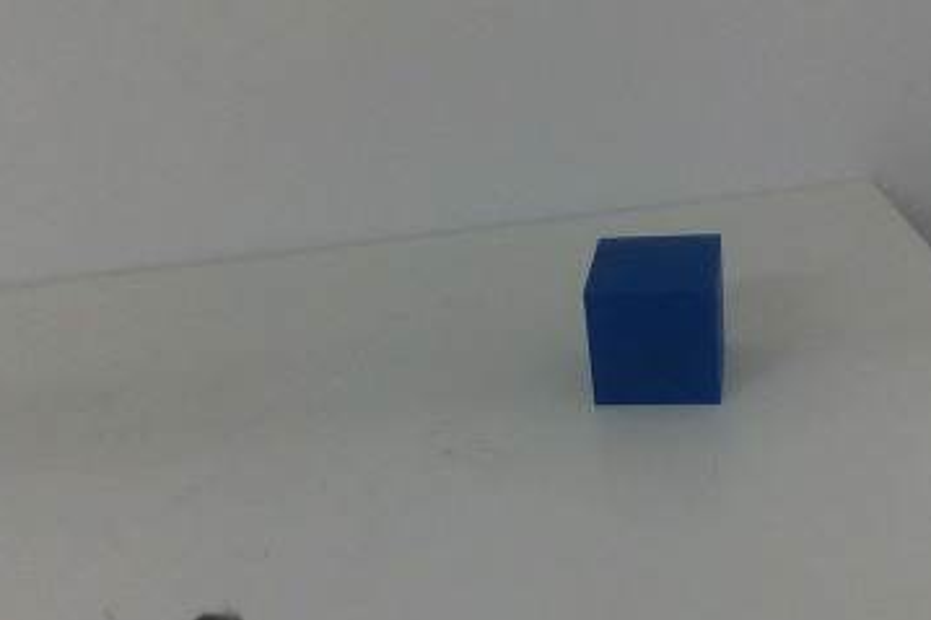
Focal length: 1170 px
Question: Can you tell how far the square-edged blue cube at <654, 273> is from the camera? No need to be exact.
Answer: 438 millimeters.

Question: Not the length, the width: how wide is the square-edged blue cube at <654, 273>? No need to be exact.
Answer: 50 millimeters.

